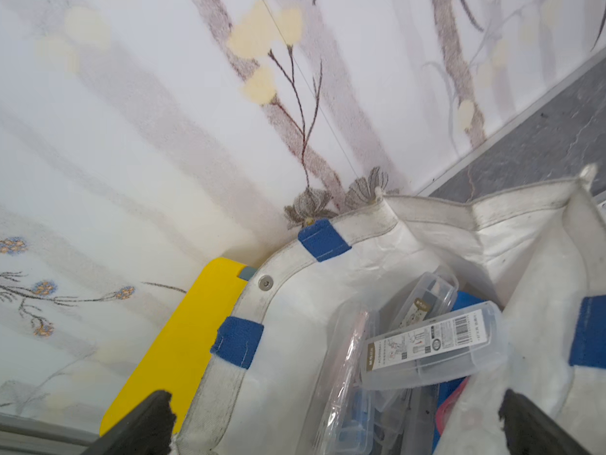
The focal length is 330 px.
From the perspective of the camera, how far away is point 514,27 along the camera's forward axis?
44.8 cm

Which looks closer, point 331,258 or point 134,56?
point 331,258

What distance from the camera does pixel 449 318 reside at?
0.25 meters

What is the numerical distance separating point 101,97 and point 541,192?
1.300 ft

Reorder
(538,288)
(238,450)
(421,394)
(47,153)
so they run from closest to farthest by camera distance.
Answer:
1. (538,288)
2. (238,450)
3. (421,394)
4. (47,153)

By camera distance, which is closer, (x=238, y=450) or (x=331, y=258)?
(x=238, y=450)

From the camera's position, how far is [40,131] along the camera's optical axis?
348mm

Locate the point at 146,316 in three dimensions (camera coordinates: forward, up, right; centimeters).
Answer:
(49.8, -11.9, -22.1)

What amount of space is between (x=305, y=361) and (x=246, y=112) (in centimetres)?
27.1

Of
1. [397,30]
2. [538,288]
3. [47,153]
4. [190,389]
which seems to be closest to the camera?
[538,288]

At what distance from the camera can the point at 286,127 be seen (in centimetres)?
42.2

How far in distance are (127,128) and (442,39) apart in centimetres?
40.9

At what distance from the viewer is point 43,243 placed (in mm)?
402

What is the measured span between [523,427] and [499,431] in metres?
0.14

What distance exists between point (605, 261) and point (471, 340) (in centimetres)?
9.4

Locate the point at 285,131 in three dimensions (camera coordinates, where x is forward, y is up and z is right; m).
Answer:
(0.425, 0.116, -0.019)

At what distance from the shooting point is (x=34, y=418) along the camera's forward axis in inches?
20.38

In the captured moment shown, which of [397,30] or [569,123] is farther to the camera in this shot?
[569,123]

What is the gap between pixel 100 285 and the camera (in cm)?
45.0

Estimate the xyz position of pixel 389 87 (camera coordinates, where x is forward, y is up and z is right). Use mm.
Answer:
(439, 182, 121)

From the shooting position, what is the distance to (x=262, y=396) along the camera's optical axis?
26.5 centimetres

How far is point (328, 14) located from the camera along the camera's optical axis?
371 millimetres

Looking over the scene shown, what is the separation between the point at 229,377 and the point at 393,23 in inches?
16.18
